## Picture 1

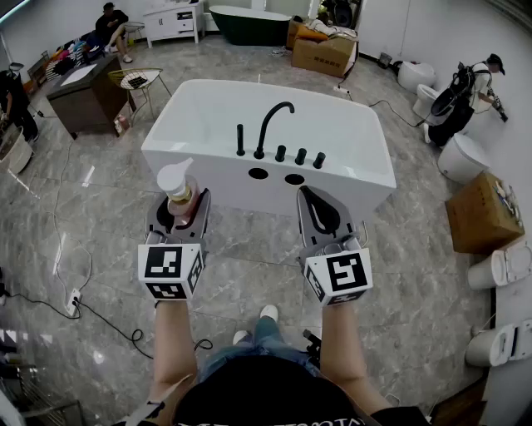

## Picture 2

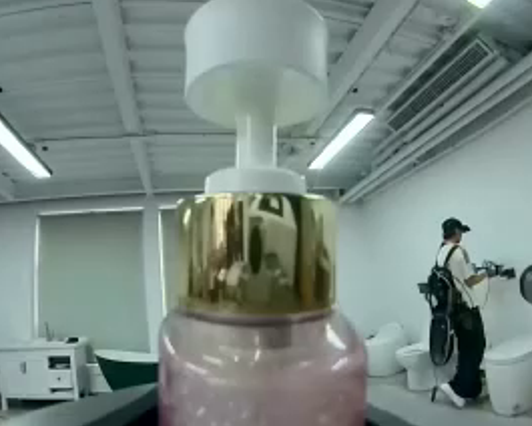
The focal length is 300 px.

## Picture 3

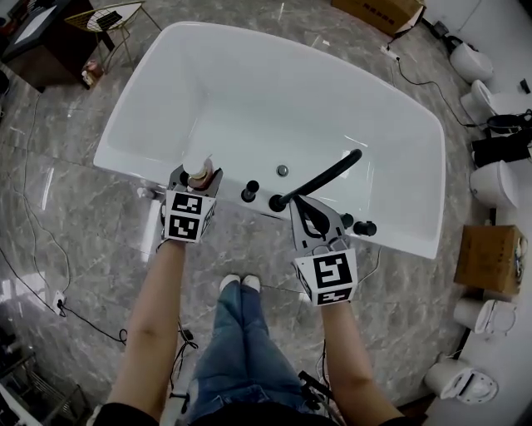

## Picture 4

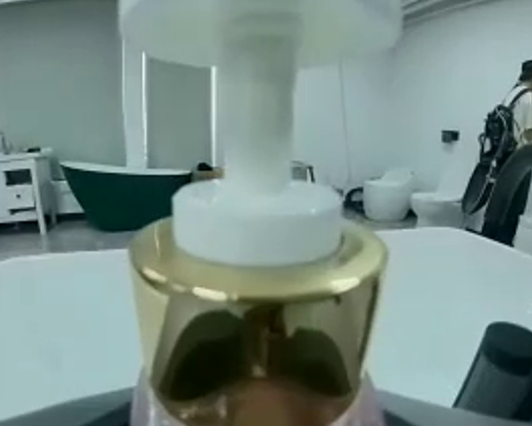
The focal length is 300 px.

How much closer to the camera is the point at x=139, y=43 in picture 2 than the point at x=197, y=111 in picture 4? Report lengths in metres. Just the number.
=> 1.49
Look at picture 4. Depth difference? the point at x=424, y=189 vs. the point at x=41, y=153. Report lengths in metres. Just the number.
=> 1.08
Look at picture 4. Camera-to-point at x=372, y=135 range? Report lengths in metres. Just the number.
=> 3.93
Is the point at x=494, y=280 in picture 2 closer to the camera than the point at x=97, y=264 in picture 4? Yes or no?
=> No.
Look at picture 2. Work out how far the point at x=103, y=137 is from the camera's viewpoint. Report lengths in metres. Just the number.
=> 2.41
